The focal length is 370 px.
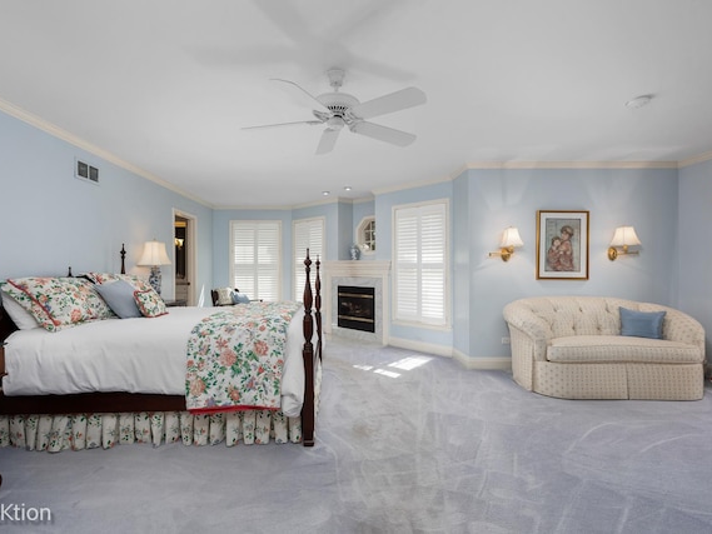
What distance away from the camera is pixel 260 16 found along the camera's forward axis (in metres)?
1.81

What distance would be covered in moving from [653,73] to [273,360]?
10.1ft

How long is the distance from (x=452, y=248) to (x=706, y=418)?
2883 millimetres

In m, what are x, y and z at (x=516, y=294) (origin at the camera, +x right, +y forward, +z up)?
(1.91, 4.56, -0.33)

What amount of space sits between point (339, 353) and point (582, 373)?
286 centimetres

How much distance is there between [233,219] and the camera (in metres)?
7.16

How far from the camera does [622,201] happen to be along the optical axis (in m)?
4.53

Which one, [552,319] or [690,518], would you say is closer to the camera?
[690,518]

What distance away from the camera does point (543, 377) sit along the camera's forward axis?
3.65m

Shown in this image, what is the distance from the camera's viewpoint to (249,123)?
3.12 metres

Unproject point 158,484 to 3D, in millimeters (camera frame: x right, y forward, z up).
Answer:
(-1129, 2089, -1242)

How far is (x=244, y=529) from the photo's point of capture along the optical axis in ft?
5.73

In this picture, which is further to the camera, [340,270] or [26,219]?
[340,270]

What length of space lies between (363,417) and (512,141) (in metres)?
2.95

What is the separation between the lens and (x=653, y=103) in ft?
9.49

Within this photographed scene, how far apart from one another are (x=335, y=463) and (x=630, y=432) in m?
2.23

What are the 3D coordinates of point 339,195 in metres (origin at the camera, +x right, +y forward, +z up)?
(-0.29, 6.47, 1.23)

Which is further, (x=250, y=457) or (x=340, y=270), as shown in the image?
(x=340, y=270)

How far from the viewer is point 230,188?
5.64 meters

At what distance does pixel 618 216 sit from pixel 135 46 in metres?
5.03

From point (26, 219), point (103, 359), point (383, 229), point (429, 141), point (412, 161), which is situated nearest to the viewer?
point (103, 359)

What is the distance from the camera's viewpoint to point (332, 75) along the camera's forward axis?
2295 mm

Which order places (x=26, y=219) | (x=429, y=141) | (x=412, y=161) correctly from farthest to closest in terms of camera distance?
(x=412, y=161)
(x=429, y=141)
(x=26, y=219)
